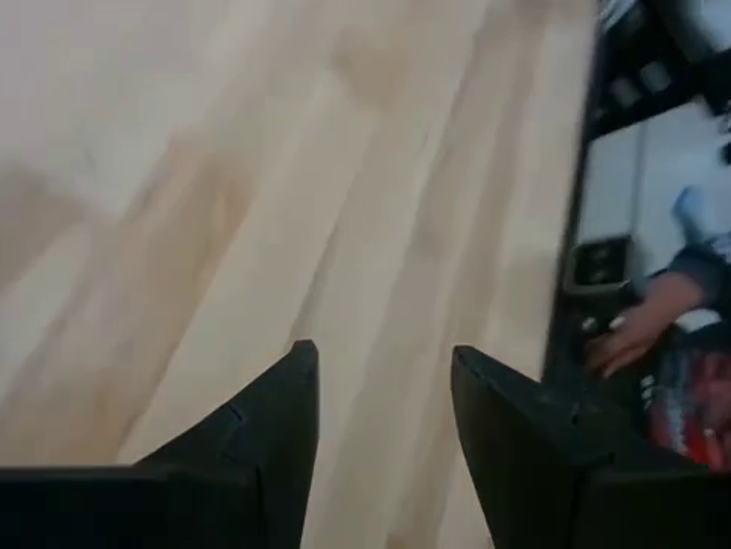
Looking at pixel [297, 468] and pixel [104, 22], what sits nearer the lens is pixel [297, 468].
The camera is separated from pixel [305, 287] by 10.2 in.
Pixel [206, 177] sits 9.2 in from the camera.
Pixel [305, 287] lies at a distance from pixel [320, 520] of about 4.6 in.
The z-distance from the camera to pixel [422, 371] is 12.1 in.
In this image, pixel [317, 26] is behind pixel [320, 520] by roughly 2.6 in.
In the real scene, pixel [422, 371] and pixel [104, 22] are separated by 9.7 in, point to point.
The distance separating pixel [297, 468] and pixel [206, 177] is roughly 7.2 in.
